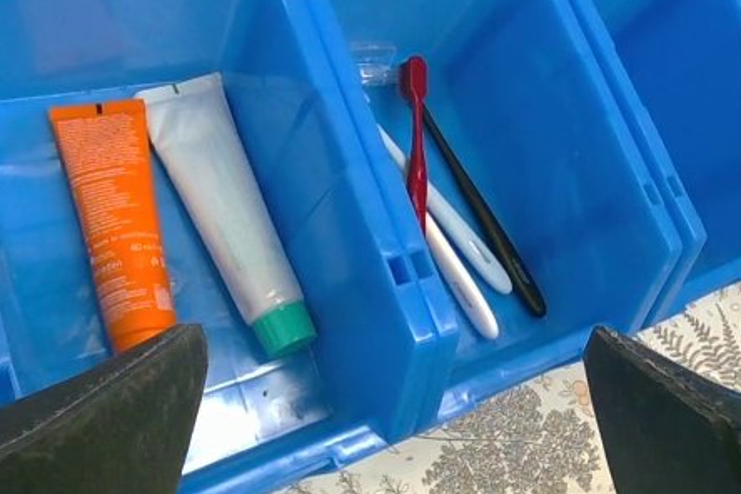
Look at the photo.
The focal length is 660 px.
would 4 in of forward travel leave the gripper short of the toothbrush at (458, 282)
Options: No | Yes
Yes
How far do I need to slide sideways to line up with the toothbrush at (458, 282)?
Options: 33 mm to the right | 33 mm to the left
33 mm to the right
